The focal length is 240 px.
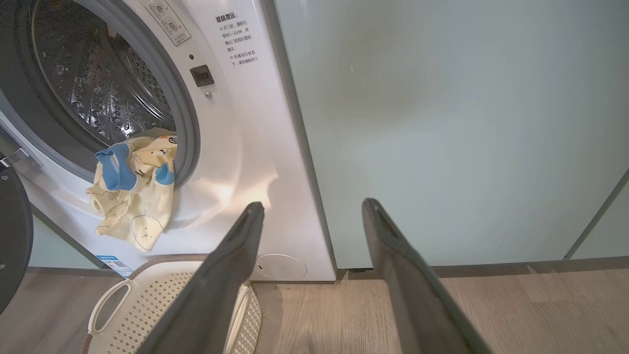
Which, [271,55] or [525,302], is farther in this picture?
[525,302]

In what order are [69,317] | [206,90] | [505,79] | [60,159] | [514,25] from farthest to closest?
1. [69,317]
2. [60,159]
3. [206,90]
4. [505,79]
5. [514,25]

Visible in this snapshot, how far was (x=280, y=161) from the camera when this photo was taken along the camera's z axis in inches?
12.89

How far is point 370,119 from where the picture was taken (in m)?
0.280

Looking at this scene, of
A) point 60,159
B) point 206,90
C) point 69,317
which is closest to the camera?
point 206,90

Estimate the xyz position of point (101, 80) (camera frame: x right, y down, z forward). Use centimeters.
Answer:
(-48.1, -21.8, 53.0)

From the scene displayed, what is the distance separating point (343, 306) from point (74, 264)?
73.2 cm

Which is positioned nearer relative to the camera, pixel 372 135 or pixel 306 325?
pixel 372 135

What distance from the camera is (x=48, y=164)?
40.9cm

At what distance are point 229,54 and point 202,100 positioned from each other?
0.268 feet

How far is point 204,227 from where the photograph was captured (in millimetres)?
444

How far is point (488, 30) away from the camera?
0.703ft

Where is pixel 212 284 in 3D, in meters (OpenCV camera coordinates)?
(-0.028, 0.030, 0.067)

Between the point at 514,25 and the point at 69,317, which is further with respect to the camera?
the point at 69,317

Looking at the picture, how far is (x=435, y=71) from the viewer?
0.241 meters

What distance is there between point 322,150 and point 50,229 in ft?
2.199

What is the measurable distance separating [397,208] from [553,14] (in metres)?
0.270

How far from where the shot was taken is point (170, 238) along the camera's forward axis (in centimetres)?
48.5

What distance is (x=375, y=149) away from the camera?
11.98 inches

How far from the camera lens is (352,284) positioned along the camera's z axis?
1.769 feet

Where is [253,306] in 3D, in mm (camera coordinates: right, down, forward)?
(-115, 252, 465)

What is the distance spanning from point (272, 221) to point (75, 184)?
1.243 ft

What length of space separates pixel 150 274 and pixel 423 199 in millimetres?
577
